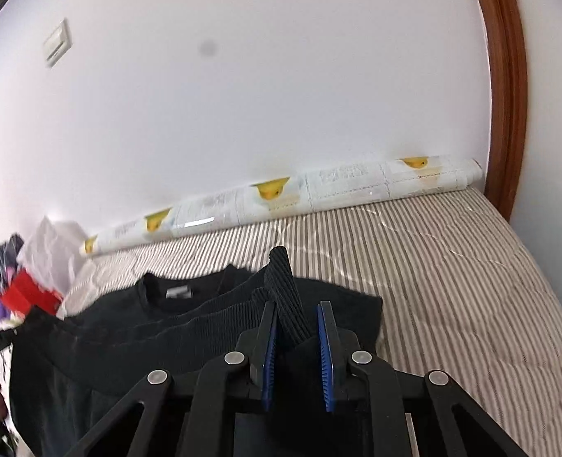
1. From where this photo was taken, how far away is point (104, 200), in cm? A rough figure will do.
about 48 cm
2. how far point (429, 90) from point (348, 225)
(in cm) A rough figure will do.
about 26 cm
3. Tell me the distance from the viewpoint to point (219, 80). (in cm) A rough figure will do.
about 33 cm
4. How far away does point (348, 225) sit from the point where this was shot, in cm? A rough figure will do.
about 37 cm
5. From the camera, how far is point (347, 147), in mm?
about 381 mm
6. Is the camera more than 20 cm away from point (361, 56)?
yes
